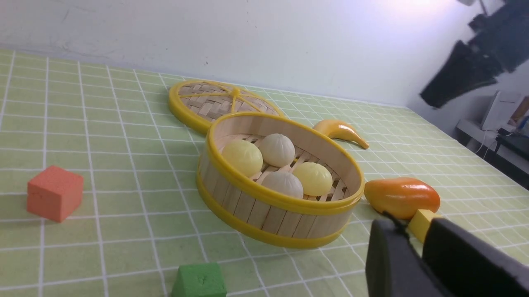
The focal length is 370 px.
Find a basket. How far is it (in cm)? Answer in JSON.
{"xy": [289, 222], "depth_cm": 42.0}
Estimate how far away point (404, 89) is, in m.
1.122
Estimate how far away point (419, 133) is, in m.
1.002
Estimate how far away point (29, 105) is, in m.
0.510
